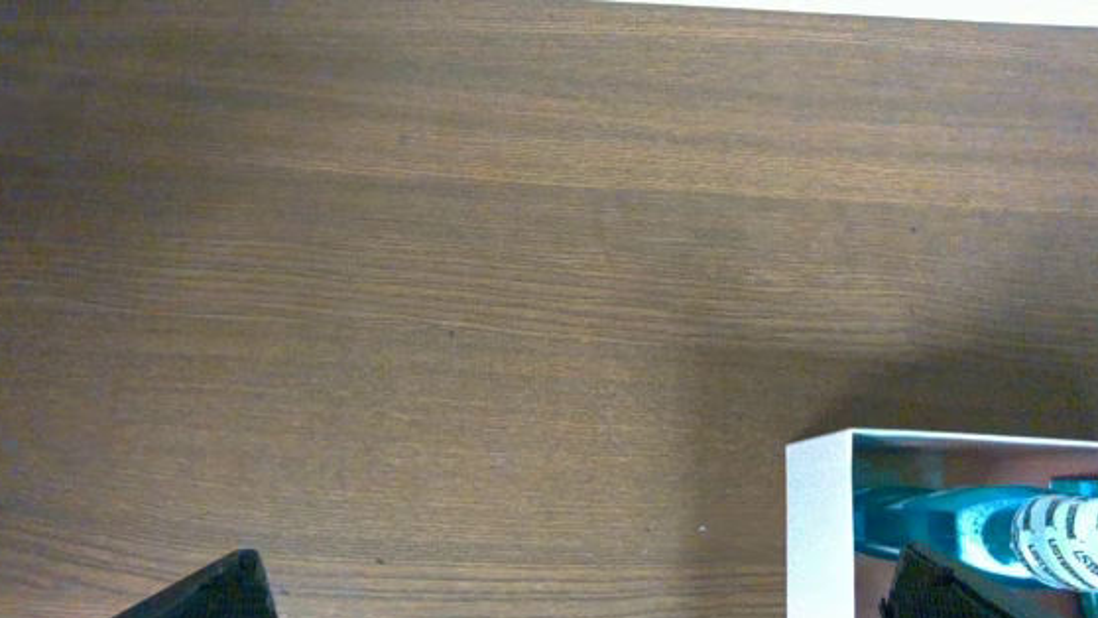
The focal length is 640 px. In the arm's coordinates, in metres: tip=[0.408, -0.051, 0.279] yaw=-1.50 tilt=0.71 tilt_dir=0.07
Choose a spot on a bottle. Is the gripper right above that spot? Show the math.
Bottle: pixel (1045, 540)
Spot straight below the gripper: (586, 536)
Gap right in the image ≈ 0.163 m
Gap up in the image ≈ 0.003 m
Image right, in the arm's axes = (cos(yaw), sin(yaw)) = (cos(-1.50), sin(-1.50)) = (0.071, -0.997)
Image up, in the arm's axes = (-sin(yaw), cos(yaw)) = (0.997, 0.071)
Move = gap right × image right + gap up × image up = 0.163 × (0.071, -0.997) + 0.003 × (0.997, 0.071) = (0.015, -0.162) m
New position = tip + move = (0.408, -0.051) + (0.015, -0.162) = (0.423, -0.213) m
Distance to move = √(0.015² + (-0.162)²) = 0.163 m
Lined up (within 0.02 m)? 0.163 ≥ 0.02, so no
